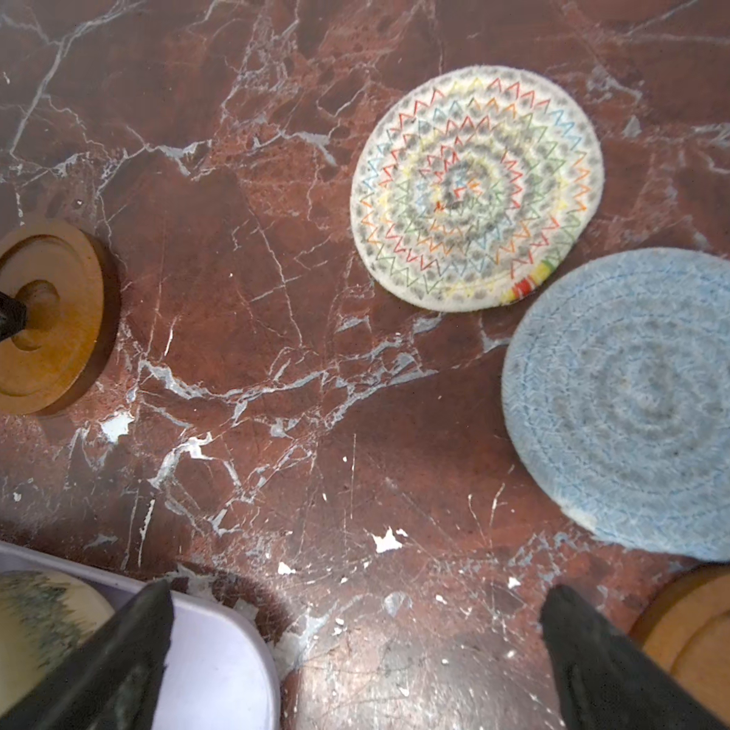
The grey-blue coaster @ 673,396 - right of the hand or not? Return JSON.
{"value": true}
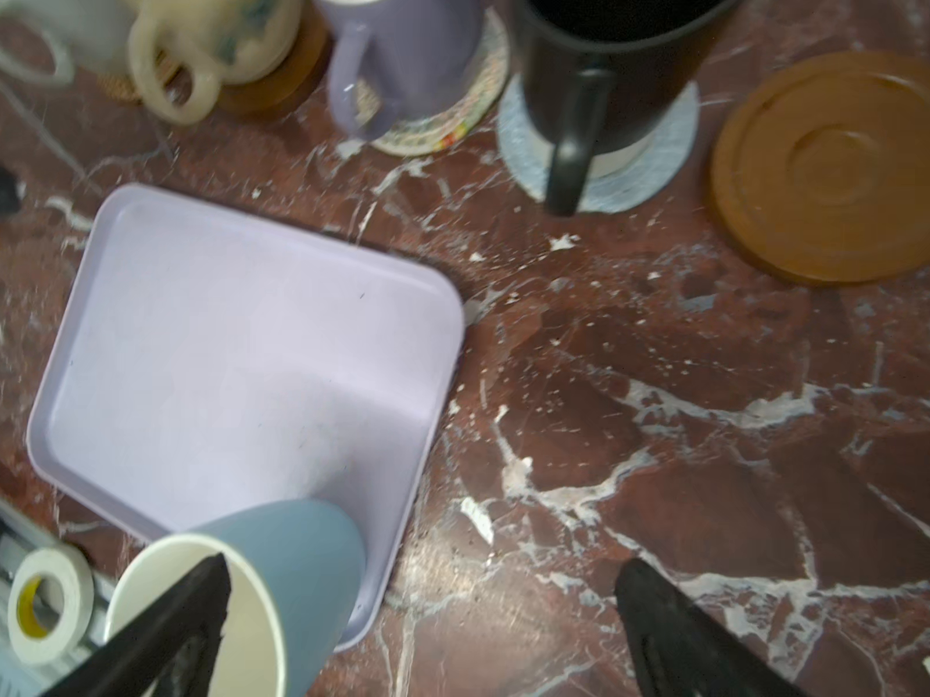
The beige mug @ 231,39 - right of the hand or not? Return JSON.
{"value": false}
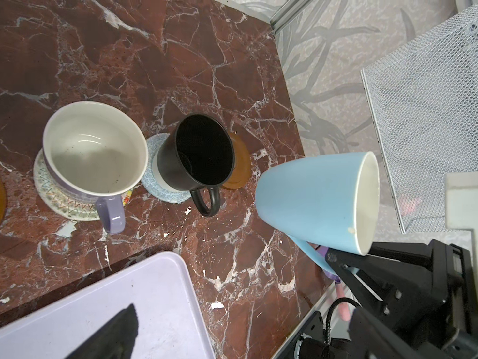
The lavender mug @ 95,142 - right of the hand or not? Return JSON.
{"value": false}
